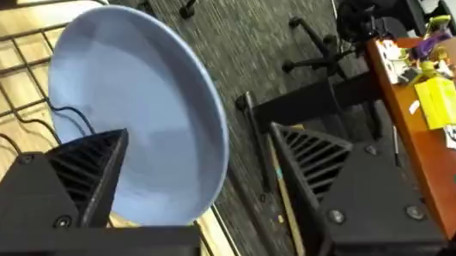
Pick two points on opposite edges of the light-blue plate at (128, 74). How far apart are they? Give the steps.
True span: about 16.0 cm
Opposite edges: (87, 12), (201, 213)
Span in the image = sqrt((201 - 87)^2 + (213 - 12)^2) = 231 px
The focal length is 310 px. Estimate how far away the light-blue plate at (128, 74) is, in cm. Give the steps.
Depth = focal length * true span / span in the image = 310 * 16.0 / 231 = 21.5 cm
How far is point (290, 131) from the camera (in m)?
0.168
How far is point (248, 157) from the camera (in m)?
1.662
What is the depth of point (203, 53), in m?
1.687
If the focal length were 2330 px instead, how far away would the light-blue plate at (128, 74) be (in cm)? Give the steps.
Depth = focal length * true span / span in the image = 2330 * 16.0 / 231 = 161.4 cm
